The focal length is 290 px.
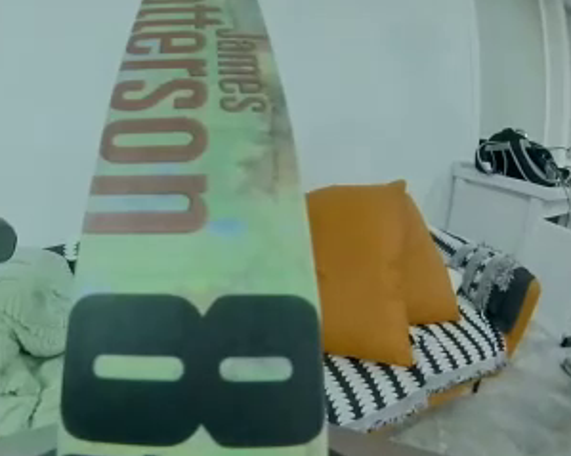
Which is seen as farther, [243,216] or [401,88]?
[401,88]

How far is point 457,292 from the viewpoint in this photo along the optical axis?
103.1 cm

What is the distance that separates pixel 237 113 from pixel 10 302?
0.741 m

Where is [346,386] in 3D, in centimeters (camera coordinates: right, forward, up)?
(16.9, 67.4, -38.1)

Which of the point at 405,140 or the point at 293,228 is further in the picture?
the point at 405,140

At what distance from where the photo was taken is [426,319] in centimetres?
87.9

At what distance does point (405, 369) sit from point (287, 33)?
112.2 centimetres

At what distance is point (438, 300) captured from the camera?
2.915ft

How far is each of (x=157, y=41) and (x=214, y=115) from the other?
0.150 ft

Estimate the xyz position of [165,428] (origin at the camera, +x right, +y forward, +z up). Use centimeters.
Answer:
(-2.0, 4.1, -3.6)

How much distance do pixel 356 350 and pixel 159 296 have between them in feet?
2.472

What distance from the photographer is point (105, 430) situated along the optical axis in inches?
1.49

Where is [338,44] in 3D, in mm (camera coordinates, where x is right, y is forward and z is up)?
(236, 1083, 700)

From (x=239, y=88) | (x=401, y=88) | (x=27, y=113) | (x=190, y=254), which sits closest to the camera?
(x=190, y=254)

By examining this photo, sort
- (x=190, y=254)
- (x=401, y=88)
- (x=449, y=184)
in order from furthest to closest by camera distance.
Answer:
(x=449, y=184) → (x=401, y=88) → (x=190, y=254)

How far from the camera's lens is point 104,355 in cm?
4.3

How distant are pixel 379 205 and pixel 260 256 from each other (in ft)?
2.791

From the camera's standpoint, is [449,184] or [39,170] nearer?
[39,170]

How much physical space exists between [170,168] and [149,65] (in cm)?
4.6

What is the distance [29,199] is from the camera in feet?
2.333

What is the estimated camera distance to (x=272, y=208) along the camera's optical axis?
69 mm

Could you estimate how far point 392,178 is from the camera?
1354 mm

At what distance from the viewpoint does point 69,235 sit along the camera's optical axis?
2.623 feet
